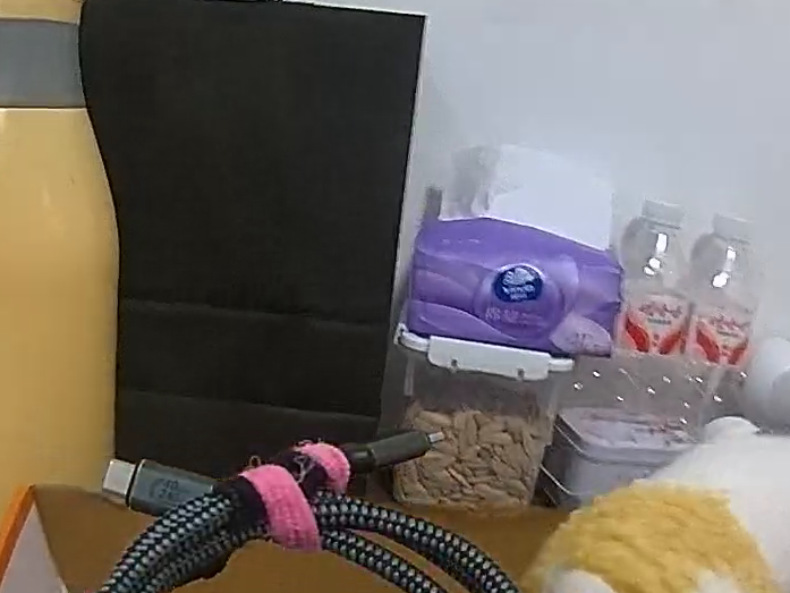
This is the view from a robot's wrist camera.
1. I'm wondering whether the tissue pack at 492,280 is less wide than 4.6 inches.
Yes
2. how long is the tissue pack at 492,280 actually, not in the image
5.3 inches
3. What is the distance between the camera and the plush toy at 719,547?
7.0 inches
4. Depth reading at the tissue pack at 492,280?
20.5 inches
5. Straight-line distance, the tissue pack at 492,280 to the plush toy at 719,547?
14.1 inches
